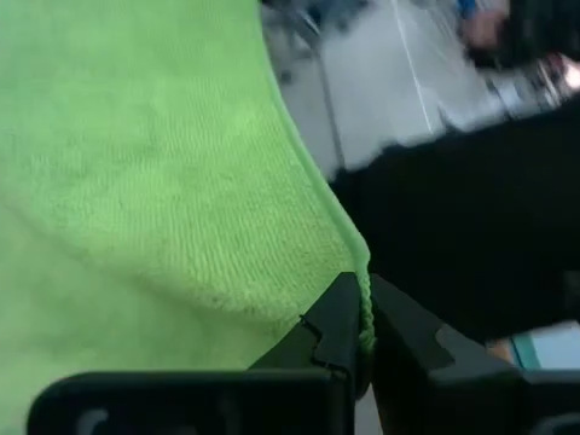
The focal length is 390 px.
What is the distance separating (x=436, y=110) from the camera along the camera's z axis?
3.58 metres

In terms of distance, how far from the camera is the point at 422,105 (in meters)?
3.51

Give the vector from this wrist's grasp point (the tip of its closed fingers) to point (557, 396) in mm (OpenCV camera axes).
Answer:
(4, -4, -75)

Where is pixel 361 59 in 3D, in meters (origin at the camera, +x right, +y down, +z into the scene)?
(0.554, -1.210, 2.971)

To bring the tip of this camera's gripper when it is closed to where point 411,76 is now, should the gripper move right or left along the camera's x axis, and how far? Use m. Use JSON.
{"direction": "right", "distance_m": 1.119}

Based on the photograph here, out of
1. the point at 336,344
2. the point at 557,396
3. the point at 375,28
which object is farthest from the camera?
the point at 375,28

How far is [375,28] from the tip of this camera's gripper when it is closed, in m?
3.67

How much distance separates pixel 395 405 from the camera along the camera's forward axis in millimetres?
71

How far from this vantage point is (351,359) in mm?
62

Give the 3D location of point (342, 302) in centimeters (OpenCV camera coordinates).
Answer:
(1.1, 1.8, 8.3)

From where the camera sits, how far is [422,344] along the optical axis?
6.4 centimetres

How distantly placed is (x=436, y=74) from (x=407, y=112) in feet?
2.98

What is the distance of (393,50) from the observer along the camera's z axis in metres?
3.46

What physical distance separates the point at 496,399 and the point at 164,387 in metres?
0.03

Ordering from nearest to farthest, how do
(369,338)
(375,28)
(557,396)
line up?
1. (557,396)
2. (369,338)
3. (375,28)

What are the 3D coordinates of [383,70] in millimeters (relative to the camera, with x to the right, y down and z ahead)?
(777, -1216, 3192)

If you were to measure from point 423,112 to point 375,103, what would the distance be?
0.80 metres

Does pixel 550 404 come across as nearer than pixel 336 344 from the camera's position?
Yes

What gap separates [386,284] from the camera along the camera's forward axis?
0.09 meters

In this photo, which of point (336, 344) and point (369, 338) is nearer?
point (336, 344)

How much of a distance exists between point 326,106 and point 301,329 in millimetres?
2473

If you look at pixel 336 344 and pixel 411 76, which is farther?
pixel 411 76

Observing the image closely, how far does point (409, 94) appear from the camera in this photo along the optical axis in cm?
343.1

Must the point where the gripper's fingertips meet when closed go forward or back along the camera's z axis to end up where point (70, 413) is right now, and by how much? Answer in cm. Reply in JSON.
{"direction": "back", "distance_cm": 7.1}

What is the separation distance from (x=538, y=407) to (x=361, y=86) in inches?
119.21

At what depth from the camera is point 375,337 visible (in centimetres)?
8.4
